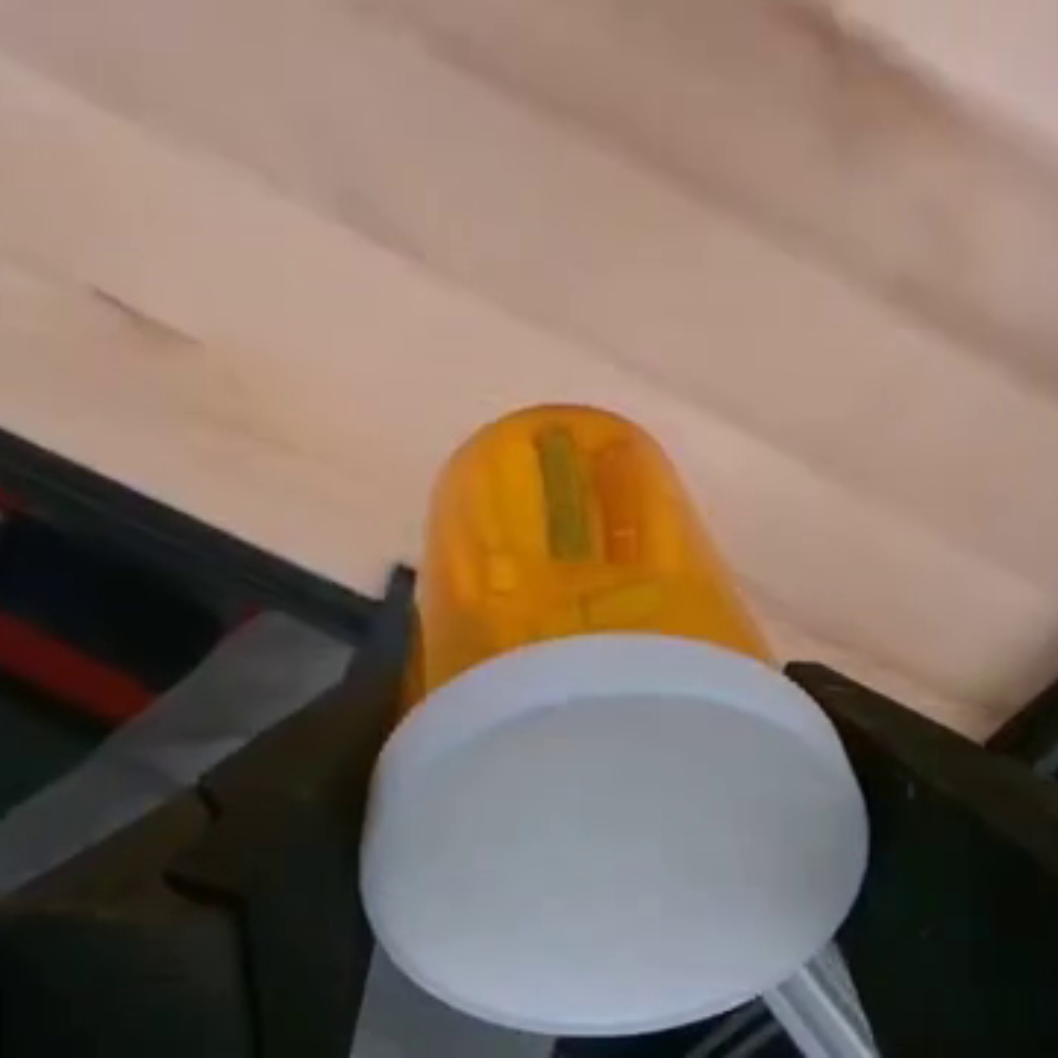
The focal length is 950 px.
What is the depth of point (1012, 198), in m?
0.21
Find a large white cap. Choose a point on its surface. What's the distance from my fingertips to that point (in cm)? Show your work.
Where the fingertips would meet: pixel (608, 700), depth ~ 10.9 cm
Large white cap: pixel (615, 833), depth ~ 8.0 cm
Ahead = object depth - fingertip depth = 8.0 - 10.9 = -2.9 cm
Right of the fingertips ~ -0.2 cm
Down from the fingertips ~ 0.6 cm
Straight-line distance = sqrt(ahead**2 + right**2 + down**2) = sqrt((-2.9)**2 + (-0.2)**2 + 0.6**2) = 3.0 cm
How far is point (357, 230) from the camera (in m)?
0.24
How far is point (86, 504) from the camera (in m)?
0.29
